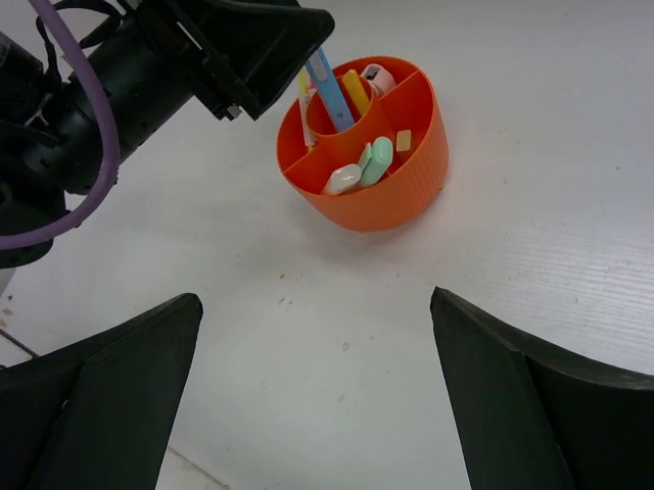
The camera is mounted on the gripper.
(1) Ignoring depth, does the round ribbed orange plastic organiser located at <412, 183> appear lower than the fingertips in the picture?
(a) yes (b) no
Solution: b
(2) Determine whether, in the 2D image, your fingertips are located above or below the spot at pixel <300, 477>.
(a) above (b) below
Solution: a
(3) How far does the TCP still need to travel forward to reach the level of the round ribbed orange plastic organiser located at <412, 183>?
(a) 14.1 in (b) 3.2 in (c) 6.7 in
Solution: c
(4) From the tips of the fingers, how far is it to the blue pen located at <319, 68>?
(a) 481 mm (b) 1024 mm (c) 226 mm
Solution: c
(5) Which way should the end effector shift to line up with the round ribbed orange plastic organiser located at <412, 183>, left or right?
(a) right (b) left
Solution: a
